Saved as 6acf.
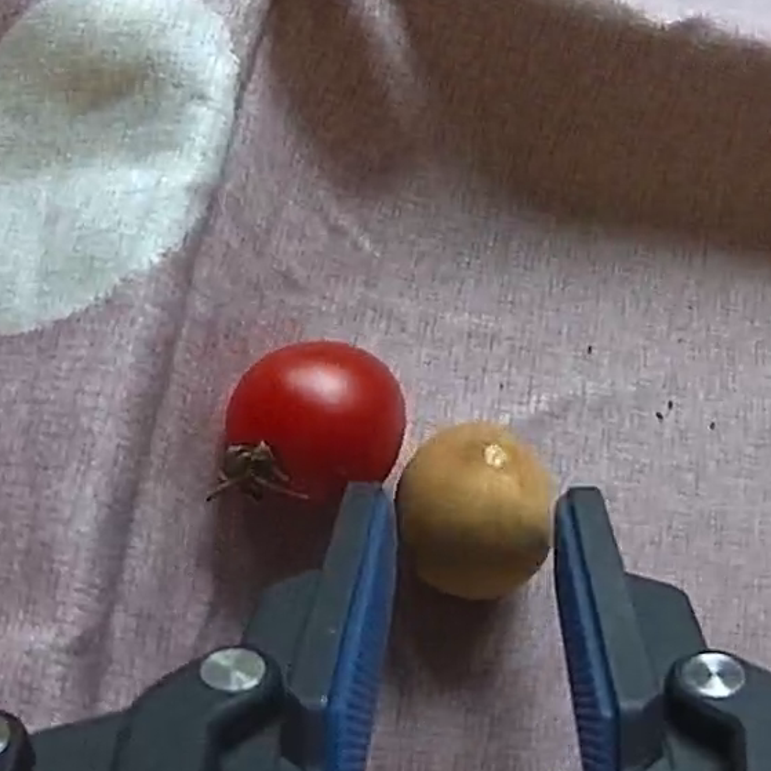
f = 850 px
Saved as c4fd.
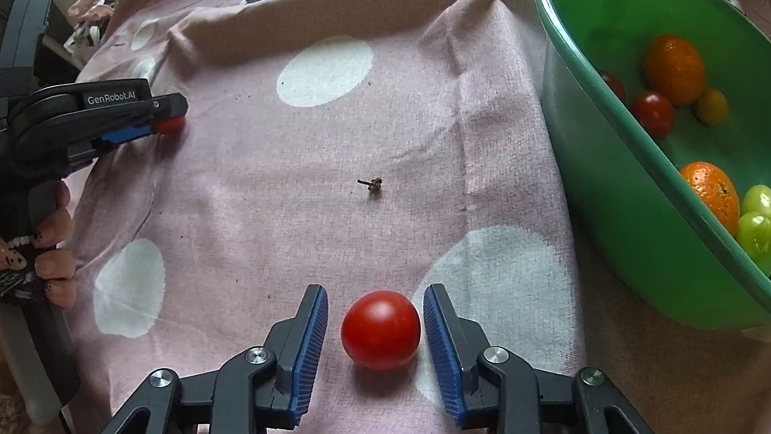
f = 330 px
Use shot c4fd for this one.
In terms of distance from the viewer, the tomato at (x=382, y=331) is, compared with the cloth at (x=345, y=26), closer.
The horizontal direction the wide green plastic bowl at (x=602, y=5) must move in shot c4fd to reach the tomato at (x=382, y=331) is left.
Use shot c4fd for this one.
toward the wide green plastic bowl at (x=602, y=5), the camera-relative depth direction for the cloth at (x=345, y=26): closer
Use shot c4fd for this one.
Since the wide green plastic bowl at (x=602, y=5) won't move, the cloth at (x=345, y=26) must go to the right in the image to meet it.
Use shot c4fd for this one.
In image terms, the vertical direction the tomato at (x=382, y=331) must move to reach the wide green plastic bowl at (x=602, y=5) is up.
